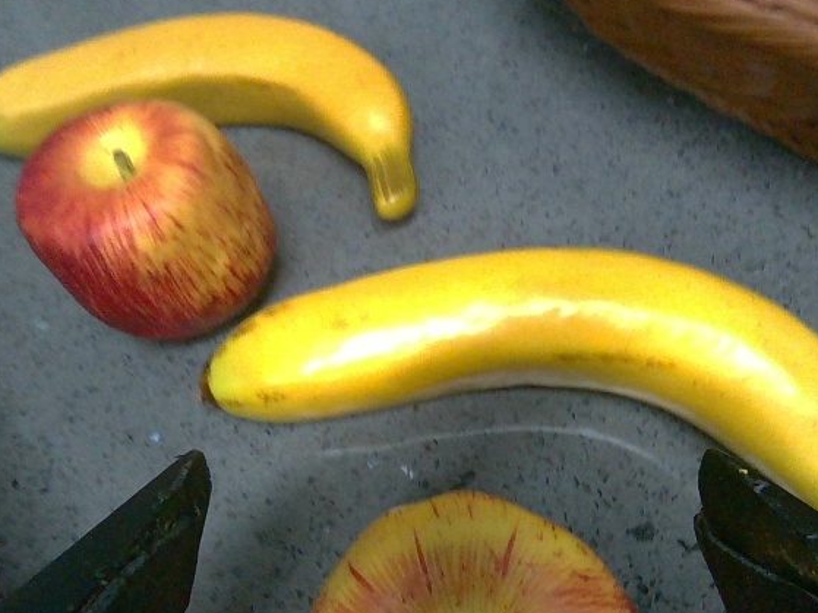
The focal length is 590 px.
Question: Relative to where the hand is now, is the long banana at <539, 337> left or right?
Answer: right

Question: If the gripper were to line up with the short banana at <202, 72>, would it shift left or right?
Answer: left

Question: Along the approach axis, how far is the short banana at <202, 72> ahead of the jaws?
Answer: roughly 169 millimeters

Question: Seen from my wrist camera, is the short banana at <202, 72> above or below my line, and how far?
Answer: 46 millimeters up

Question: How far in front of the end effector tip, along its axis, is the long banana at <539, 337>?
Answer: roughly 59 millimeters

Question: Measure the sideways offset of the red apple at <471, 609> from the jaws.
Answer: 5 millimeters to the right

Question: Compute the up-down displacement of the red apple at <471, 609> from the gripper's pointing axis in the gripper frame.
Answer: 21 millimeters down

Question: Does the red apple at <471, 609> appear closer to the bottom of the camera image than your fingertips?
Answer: yes

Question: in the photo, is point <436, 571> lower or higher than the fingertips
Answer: lower

